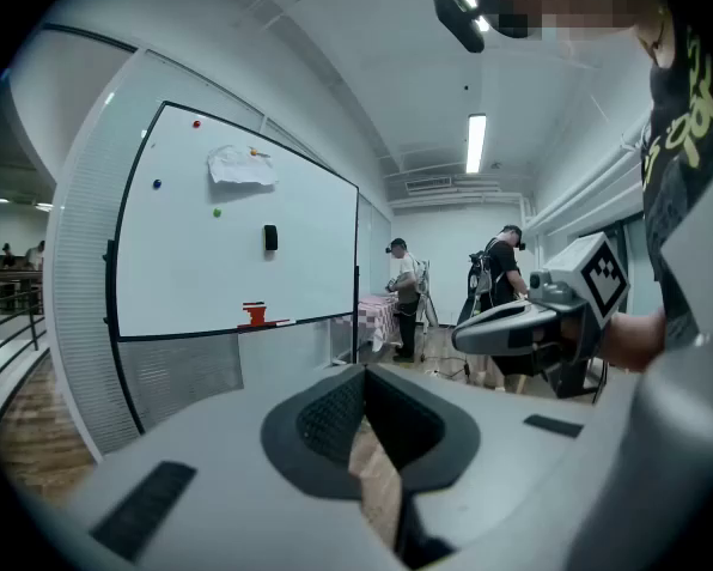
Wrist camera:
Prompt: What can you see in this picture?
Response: A whiteboard on a stand with magnets and a crumpled sheet of paper on it stands in a white room, with people wearing headgear and backpacks in the background and a gripper in the foreground.

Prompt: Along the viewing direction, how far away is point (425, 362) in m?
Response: approximately 2.18 m

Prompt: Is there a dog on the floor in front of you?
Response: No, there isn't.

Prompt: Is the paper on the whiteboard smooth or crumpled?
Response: The paper is crumpled.

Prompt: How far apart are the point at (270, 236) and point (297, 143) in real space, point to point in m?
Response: approximately 1.38 m

